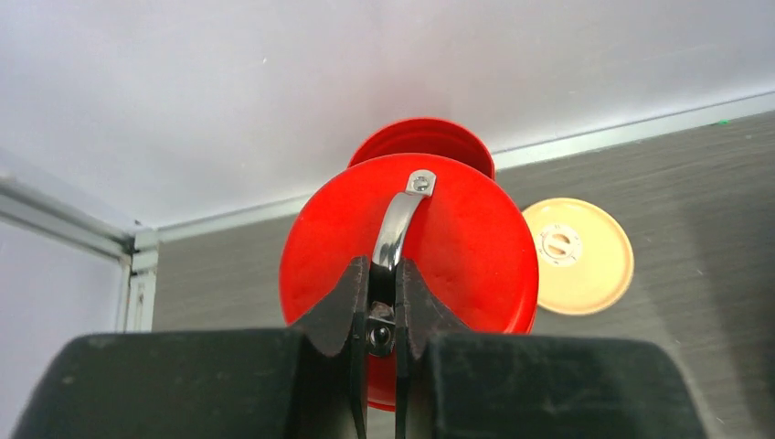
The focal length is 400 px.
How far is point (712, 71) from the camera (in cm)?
38.5
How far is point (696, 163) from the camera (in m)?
0.403
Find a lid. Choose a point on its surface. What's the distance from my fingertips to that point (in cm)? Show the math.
Where the fingertips would meet: pixel (380, 269), depth ≈ 14.9 cm
Lid: pixel (579, 237), depth ≈ 38.3 cm
Forward = object depth - fingertip depth = 38.3 - 14.9 = 23.4 cm
Right of the fingertips ≈ 19.0 cm
Down from the fingertips ≈ -0.3 cm
Total distance = √(forward² + right² + down²) = √(23.4² + 19.0² + (-0.3)²) = 30.1 cm
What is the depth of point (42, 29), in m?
0.250
